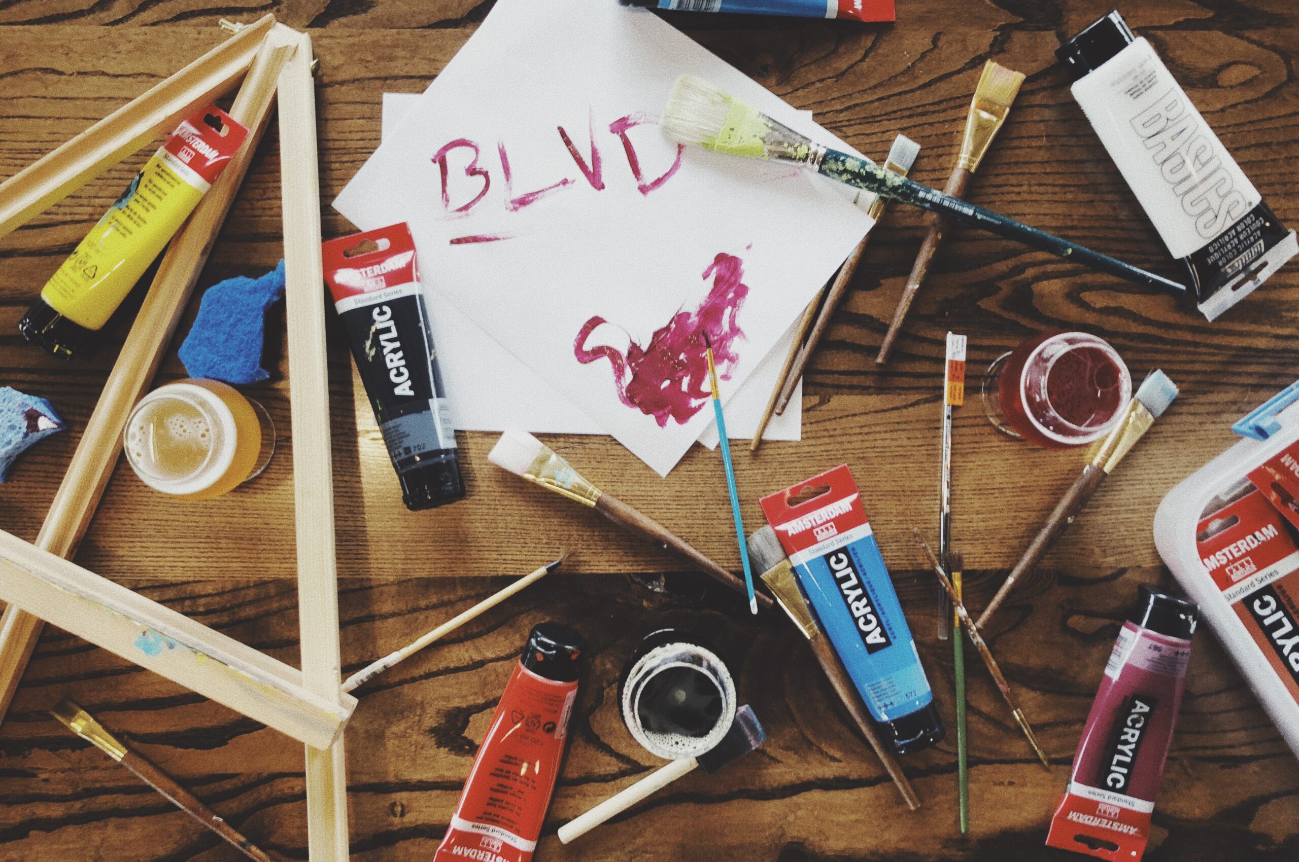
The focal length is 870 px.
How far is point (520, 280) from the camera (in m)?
0.508
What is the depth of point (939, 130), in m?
0.510
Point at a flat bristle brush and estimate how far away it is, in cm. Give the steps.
Pixel: (790, 146)
Opposite edges: (669, 103), (1184, 290)
Span in pixels = sqrt((1184 - 669)^2 + (290 - 103)^2) = 548 px
Physical span ≈ 30.7 cm
Depth = focal length * physical span / span in pixels = 870 * 30.7 / 548 = 48.7 cm
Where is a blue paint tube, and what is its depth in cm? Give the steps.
Pixel: (857, 603)
Opposite edges: (803, 483), (920, 748)
Span in pixels = sqrt((920 - 803)^2 + (748 - 483)^2) = 290 px
Physical span ≈ 16.6 cm
Depth = focal length * physical span / span in pixels = 870 * 16.6 / 290 = 49.8 cm
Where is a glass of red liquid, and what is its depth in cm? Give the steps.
Pixel: (1058, 390)
Opposite edges: (984, 400), (1132, 379)
Span in pixels = sqrt((1132 - 984)^2 + (400 - 379)^2) = 149 px
Physical span ≈ 8.1 cm
Depth = focal length * physical span / span in pixels = 870 * 8.1 / 149 = 47.3 cm
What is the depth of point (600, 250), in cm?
50.8
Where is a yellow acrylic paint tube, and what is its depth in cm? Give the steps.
Pixel: (133, 232)
Opposite edges: (39, 344), (226, 116)
Span in pixels = sqrt((226 - 39)^2 + (344 - 116)^2) = 295 px
Physical span ≈ 16.0 cm
Depth = focal length * physical span / span in pixels = 870 * 16.0 / 295 = 47.2 cm
